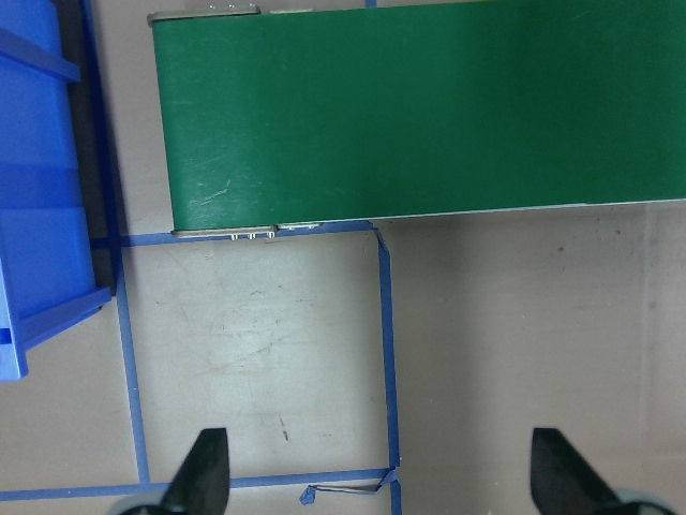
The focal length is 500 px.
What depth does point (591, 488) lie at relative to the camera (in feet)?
0.368

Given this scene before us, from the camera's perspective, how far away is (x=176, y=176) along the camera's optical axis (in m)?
0.370

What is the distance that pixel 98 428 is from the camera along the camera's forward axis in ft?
1.540

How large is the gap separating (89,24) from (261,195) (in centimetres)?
22.1

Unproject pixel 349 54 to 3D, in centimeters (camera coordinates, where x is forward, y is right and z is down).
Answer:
(36.1, 0.3, -14.9)

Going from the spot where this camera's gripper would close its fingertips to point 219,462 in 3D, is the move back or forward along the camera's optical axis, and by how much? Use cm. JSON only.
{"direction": "back", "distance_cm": 2.6}

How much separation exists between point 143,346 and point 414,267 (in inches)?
10.23

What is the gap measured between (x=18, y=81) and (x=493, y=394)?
46.6cm

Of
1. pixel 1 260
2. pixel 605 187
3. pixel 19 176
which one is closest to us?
pixel 1 260

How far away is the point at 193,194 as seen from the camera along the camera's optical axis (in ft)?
1.221

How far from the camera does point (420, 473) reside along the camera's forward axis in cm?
48.0

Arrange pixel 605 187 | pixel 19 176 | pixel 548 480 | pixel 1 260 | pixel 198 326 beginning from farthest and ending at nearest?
pixel 198 326, pixel 605 187, pixel 19 176, pixel 1 260, pixel 548 480

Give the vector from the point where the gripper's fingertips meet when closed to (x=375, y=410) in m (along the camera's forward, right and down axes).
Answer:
(0.311, 0.016, 0.085)

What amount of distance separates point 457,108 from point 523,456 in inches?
13.15

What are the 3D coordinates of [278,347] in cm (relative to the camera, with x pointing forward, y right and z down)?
(46.1, -6.3, 8.1)

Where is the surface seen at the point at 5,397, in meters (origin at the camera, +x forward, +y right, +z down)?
(0.464, -0.319, 0.129)

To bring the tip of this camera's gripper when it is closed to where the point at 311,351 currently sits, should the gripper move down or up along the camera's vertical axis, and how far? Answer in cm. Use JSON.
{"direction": "down", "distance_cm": 2.8}

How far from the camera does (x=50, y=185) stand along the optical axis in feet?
1.267

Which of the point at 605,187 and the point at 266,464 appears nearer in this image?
the point at 605,187

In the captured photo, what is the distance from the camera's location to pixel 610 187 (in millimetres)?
376

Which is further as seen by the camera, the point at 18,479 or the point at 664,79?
the point at 18,479

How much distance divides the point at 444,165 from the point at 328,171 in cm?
8.7

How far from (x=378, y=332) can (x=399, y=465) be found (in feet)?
0.438

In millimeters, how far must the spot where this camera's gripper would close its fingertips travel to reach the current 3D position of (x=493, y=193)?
260

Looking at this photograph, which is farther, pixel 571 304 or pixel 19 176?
pixel 571 304

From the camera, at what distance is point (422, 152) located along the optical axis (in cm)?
37.1

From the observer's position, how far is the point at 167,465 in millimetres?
476
